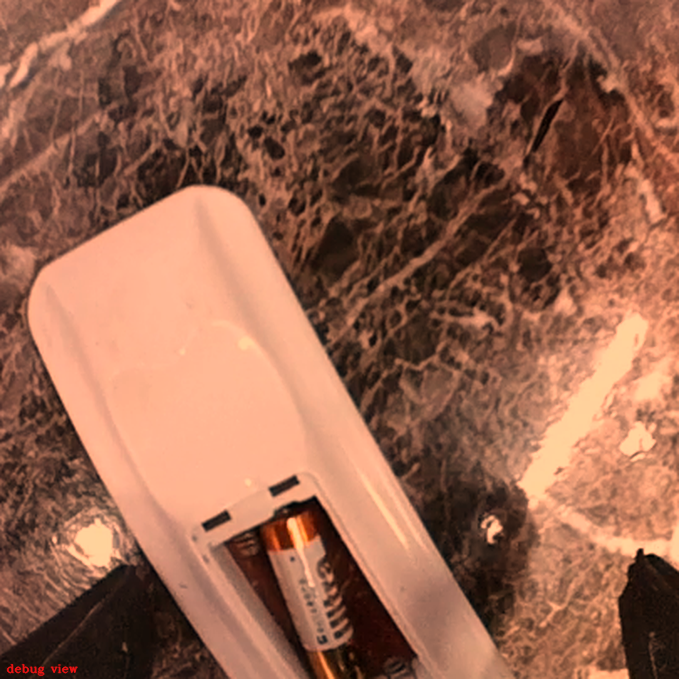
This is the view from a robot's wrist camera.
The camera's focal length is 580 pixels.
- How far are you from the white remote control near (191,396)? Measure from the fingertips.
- The white remote control near (191,396) is 5.0 cm away.
